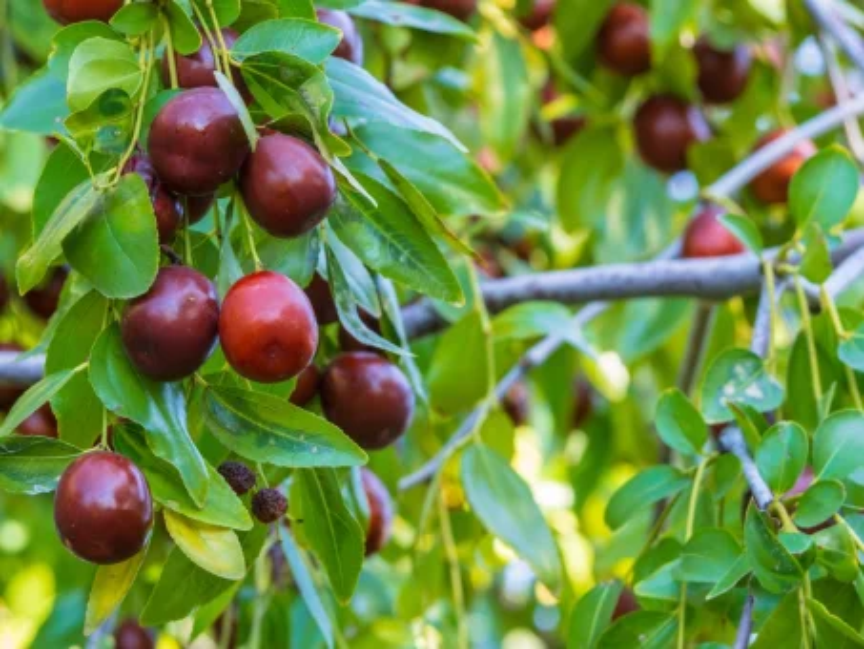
Looking through the camera, the fruit stem at 140,102 is about 51.4 centimeters away.
Of the two, the glossy leaf at 510,510 and the spot at 205,529, the one nearest the camera is the spot at 205,529.
The 3D distance between the glossy leaf at 510,510 and the green leaf at 149,409 comes to 18.7 centimeters.
Of the two, the spot at 308,151 and the spot at 565,289, the one nearest the camera is the spot at 308,151.
The green leaf at 149,409 sits 50.1 centimeters from the camera.
From where the picture was taken, the jujube fruit at 172,325 is about 48.9 centimeters away.
Going straight from the fruit stem at 140,102 to the jujube fruit at 172,325 covers 5.6 centimeters.
